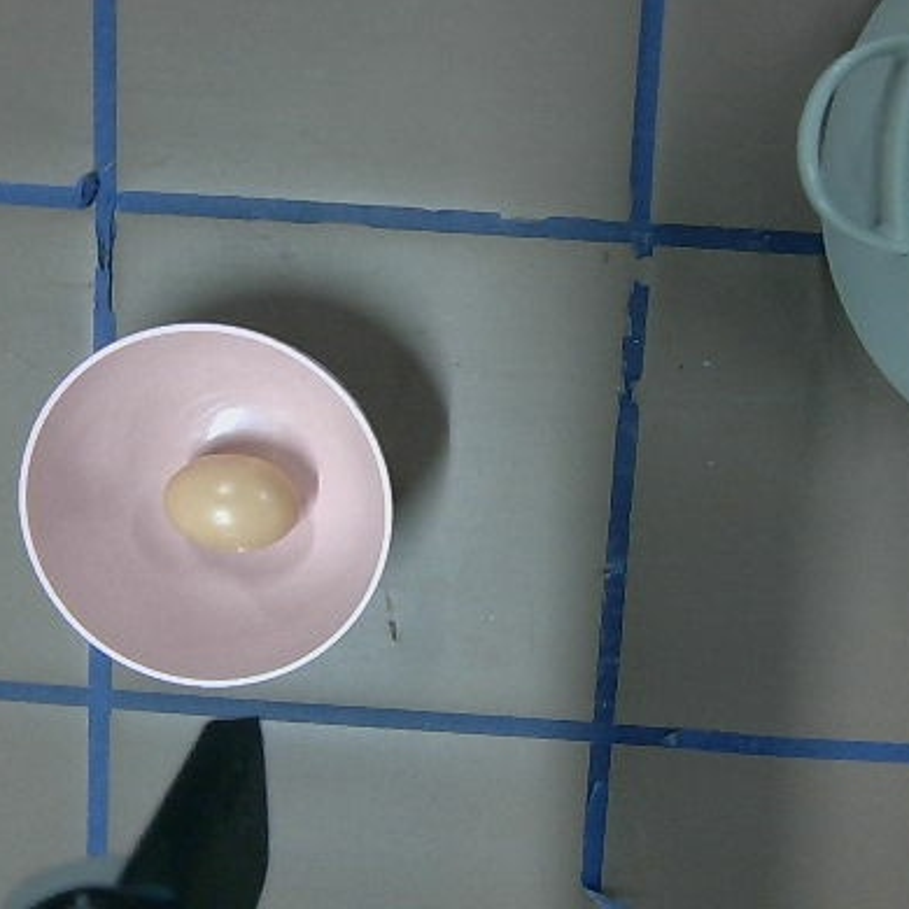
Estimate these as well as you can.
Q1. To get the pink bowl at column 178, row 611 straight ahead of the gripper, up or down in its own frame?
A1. down

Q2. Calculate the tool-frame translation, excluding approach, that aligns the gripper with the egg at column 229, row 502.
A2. 13.1 centimetres left and 4.0 centimetres down

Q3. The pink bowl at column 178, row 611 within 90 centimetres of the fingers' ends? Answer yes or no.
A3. yes

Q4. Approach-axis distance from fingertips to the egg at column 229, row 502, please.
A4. approximately 29.8 centimetres

